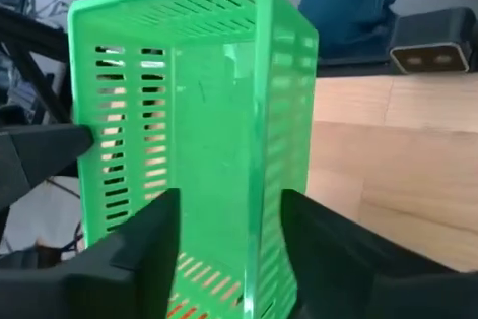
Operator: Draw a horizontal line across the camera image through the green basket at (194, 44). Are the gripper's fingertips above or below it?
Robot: below
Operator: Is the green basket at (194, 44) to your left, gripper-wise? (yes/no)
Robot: yes
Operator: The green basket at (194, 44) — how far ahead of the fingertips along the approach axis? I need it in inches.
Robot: 4.0 in
